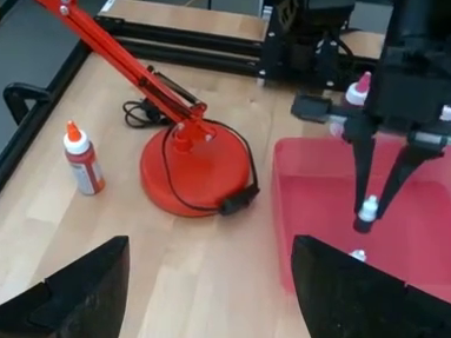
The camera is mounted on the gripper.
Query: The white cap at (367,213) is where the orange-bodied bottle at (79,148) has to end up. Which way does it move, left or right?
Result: Right.
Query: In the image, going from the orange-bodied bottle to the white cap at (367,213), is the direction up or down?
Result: Down.
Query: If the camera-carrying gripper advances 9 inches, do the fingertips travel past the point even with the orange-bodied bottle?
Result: No.
